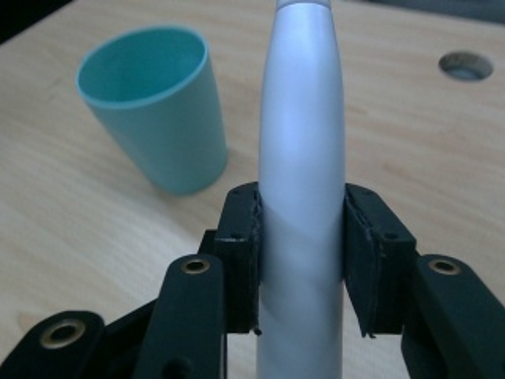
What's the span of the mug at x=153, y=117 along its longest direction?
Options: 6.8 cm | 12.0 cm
12.0 cm

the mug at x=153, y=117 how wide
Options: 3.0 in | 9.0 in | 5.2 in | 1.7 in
3.0 in

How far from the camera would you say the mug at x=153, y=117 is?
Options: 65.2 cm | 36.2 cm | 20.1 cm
20.1 cm

